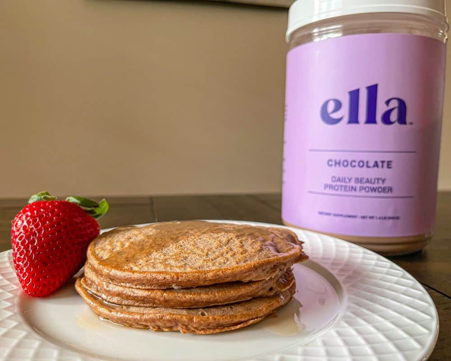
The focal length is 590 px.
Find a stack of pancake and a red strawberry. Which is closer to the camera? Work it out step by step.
Stack of pancake: at (190, 275), depth ≈ 26.5 cm
Red strawberry: at (52, 240), depth ≈ 31.4 cm
Comparison: 26.5 < 31.4
Answer: stack of pancake
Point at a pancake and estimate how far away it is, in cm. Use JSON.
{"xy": [189, 316], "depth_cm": 26.7}
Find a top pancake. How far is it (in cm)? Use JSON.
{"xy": [192, 253], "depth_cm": 28.7}
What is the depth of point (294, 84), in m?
0.399
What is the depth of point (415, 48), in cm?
35.7
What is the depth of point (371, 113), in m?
0.361
